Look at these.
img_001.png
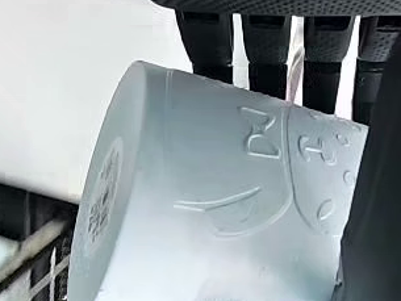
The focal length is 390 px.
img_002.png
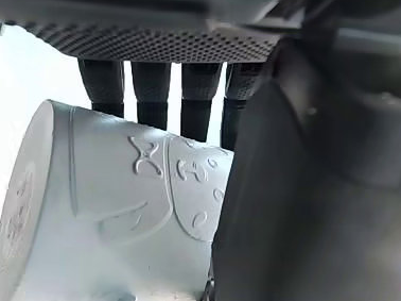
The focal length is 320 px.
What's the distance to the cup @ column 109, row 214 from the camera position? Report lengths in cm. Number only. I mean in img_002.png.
8
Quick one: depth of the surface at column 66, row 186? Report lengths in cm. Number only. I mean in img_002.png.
8
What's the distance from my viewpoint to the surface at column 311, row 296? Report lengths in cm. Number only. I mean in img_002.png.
6
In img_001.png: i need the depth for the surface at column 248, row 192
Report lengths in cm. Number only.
9
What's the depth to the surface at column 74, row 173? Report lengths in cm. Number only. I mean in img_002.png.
8
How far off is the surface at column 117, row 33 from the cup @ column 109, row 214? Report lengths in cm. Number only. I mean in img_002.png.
5
